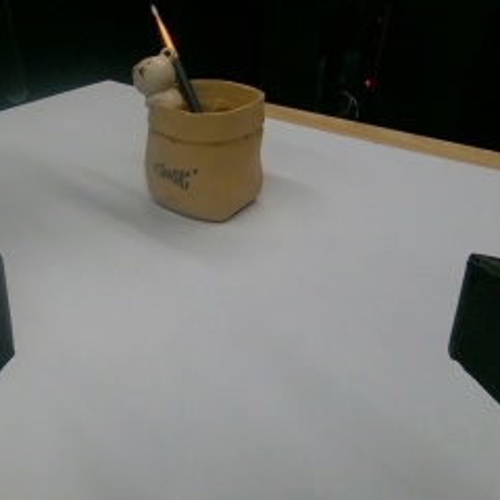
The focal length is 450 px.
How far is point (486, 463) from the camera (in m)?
0.164
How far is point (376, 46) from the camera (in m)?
1.831
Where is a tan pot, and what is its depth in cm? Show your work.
Position in the image: (203, 144)
Edges: (146, 148), (259, 151)
Apparent span = √((259 − 146)² + (151 − 148)²) = 113 px
Physical span ≈ 7.6 cm
Distance = focal length × physical span ÷ apparent span = 450 × 7.6 ÷ 113 = 30.3 cm
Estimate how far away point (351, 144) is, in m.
0.414
